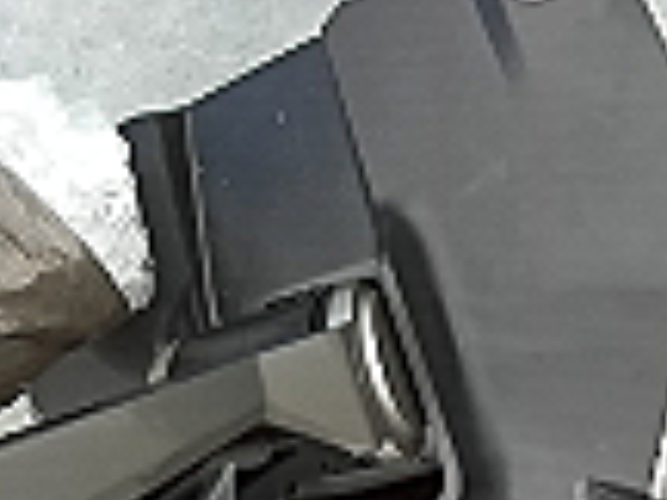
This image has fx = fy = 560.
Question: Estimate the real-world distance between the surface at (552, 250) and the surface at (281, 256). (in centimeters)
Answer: 22.9

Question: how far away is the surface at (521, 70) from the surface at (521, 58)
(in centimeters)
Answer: 0.9

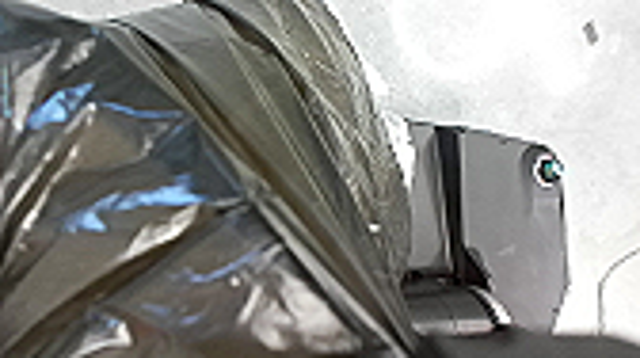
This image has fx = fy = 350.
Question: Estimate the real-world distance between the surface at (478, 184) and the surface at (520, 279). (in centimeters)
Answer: 17.0

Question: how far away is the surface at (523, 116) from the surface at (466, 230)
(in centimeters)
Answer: 58.0

